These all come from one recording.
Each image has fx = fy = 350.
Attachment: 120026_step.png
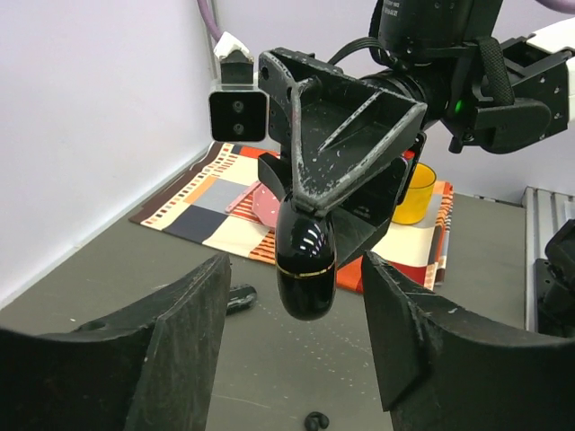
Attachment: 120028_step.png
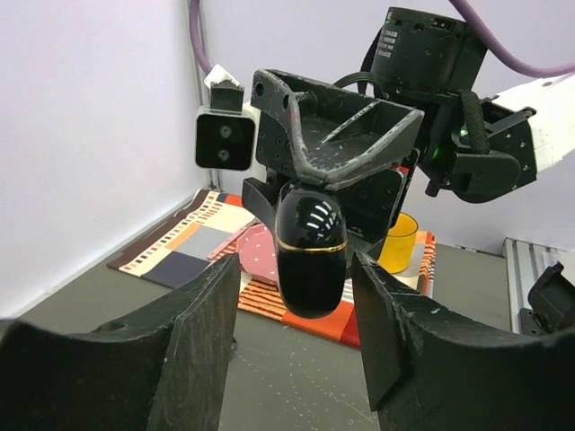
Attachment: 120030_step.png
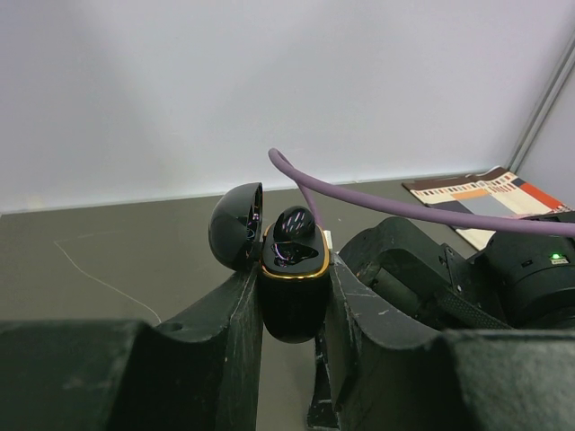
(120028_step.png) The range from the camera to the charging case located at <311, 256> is 4.2 in.
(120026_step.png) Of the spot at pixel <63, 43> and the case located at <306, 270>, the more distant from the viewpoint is the spot at pixel <63, 43>.
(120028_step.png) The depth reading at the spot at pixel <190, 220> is 31.1 in.
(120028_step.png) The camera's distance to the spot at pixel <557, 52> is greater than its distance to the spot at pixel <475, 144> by 12.2 in.
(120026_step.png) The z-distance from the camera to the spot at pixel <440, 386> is 2.7 in.
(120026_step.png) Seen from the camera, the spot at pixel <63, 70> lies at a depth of 22.2 in.
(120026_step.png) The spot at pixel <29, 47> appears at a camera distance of 20.2 in.
